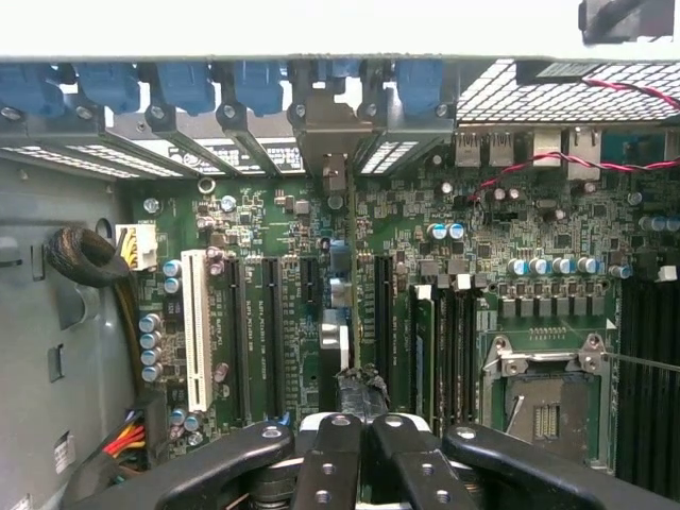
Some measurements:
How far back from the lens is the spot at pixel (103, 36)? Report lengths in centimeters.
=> 7.7 cm from the camera.
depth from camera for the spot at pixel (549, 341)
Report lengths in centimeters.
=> That's 24.0 cm.
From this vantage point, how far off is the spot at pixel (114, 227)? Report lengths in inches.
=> I'd say 8.7 in.
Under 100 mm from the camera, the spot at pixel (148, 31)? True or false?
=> True
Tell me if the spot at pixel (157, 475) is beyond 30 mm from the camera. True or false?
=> True
